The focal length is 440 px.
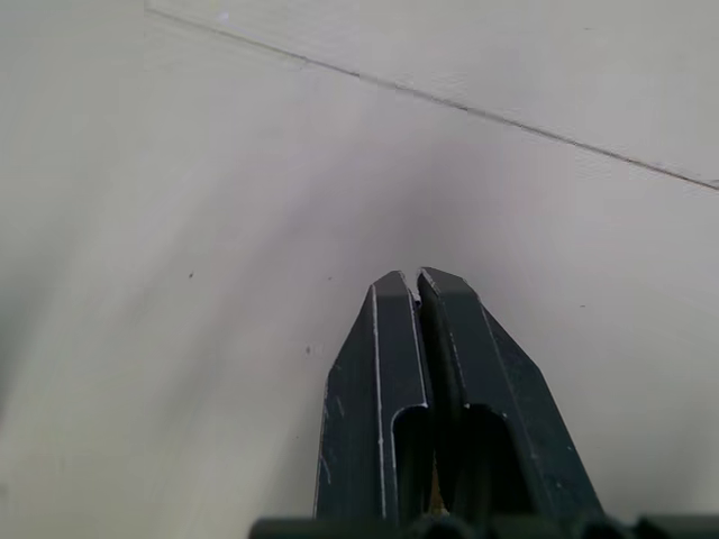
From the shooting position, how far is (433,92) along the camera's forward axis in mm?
145

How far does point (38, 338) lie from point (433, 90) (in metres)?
0.140

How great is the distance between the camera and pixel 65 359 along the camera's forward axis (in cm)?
11.6

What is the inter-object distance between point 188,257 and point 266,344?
37mm

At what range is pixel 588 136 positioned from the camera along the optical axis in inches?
5.14

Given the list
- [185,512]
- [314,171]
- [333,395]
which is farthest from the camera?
[314,171]

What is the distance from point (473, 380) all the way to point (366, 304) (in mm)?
23

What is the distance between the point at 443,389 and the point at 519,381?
1.1cm

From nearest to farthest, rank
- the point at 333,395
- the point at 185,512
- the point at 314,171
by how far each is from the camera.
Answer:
the point at 333,395, the point at 185,512, the point at 314,171

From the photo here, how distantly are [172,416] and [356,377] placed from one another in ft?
0.211

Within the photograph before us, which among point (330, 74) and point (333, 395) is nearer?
point (333, 395)

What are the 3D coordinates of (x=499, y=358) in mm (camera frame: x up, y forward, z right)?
(-14, 65, 21)

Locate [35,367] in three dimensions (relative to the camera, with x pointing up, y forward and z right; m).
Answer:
(-0.027, 0.116, -0.087)

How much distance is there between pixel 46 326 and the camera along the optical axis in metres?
0.121

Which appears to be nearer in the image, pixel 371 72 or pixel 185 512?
pixel 185 512

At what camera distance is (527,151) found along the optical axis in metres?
0.130

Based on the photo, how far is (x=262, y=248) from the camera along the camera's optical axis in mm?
124

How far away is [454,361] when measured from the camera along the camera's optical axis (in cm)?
6.5

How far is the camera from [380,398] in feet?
0.200

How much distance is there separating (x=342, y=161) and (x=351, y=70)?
4.2 cm

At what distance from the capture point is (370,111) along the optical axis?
144mm

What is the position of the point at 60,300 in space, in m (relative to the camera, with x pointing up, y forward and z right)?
(-0.010, 0.124, -0.085)

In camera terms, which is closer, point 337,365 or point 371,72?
point 337,365
